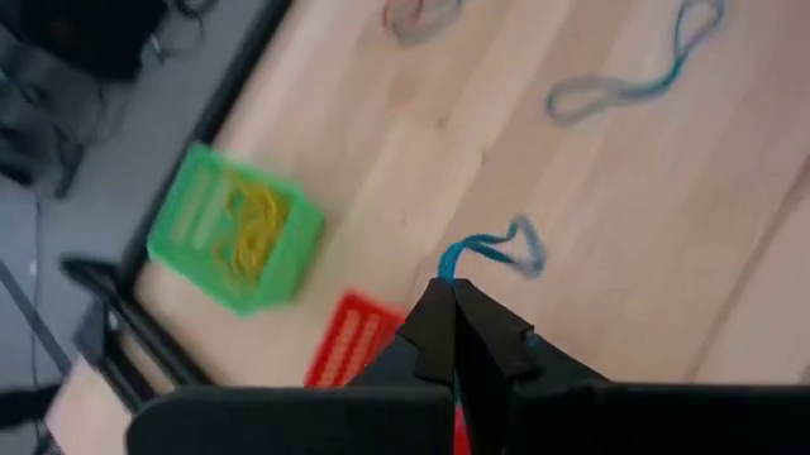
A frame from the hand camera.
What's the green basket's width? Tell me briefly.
Probably around 6.0 in.

